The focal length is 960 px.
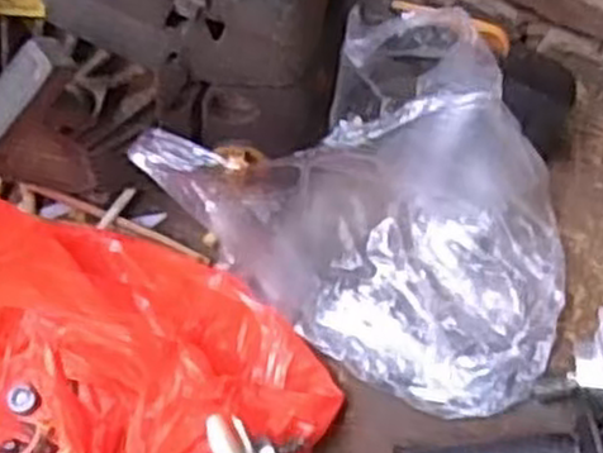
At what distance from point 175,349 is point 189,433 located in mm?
51

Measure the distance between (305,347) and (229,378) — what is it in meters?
0.05

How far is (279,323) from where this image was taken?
54.7cm

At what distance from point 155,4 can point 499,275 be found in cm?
24.7

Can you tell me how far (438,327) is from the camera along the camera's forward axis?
546 millimetres

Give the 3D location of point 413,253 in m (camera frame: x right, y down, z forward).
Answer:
(0.067, 0.016, 0.574)

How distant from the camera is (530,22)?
840 mm

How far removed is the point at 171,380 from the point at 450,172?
0.20m

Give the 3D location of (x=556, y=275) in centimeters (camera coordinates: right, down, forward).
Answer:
(14.9, 2.9, 56.7)

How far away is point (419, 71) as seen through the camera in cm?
53.6

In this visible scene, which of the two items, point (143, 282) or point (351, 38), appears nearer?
point (351, 38)

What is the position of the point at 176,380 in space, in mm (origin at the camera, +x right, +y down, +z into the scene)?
(-67, 82, 510)

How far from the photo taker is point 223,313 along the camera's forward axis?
21.54 inches

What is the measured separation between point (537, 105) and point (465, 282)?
11.0cm

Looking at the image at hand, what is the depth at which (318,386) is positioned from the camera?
541mm

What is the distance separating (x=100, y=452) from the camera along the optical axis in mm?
516

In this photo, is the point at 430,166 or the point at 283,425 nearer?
the point at 283,425

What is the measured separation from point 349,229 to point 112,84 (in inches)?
6.74

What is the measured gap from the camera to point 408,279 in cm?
57.3

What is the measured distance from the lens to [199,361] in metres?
0.51
